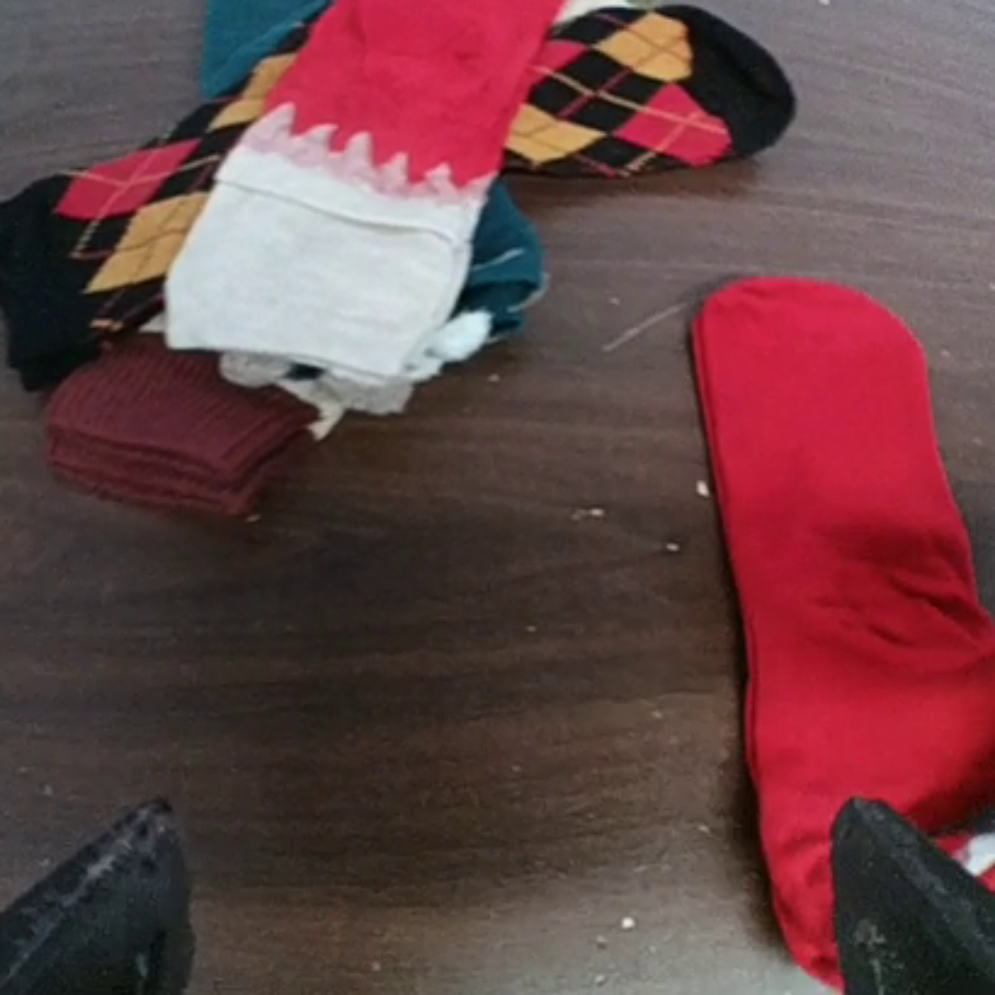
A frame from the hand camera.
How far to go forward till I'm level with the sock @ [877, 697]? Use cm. around 9.5 cm
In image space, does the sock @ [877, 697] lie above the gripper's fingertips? yes
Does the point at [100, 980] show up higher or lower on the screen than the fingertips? lower
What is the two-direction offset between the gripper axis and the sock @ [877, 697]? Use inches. right by 4.1 in, down by 2.6 in
